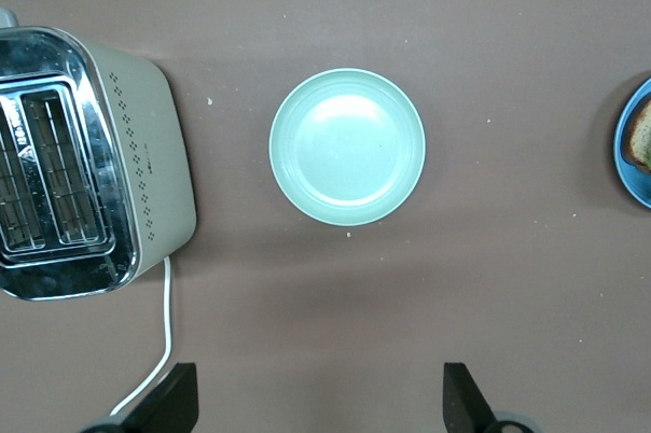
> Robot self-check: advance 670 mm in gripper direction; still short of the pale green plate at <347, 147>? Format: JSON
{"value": false}
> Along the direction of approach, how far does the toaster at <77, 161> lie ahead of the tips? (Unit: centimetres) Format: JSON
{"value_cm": 22}
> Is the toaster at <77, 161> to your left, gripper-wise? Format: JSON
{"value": true}
